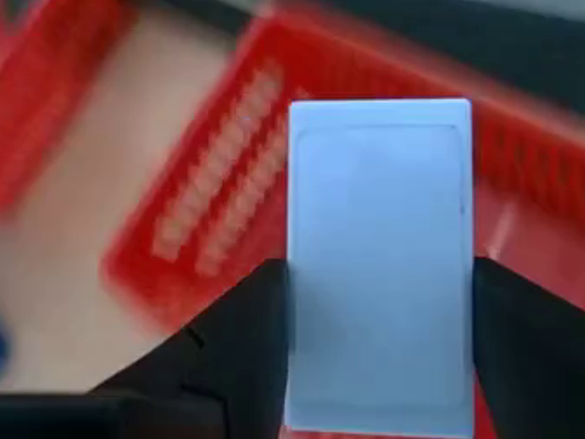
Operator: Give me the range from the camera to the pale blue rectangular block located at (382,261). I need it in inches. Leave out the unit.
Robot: 4.1
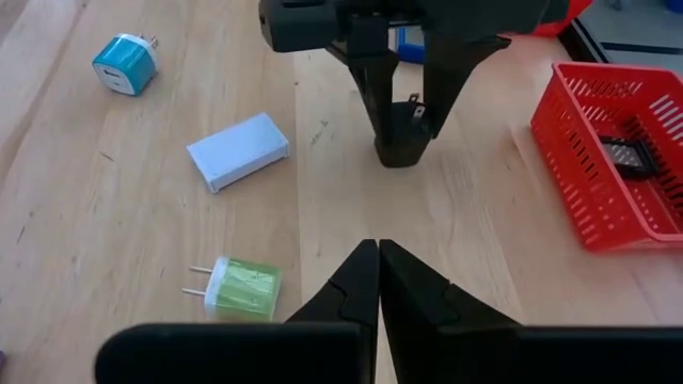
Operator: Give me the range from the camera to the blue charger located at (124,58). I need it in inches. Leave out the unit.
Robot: 9.8
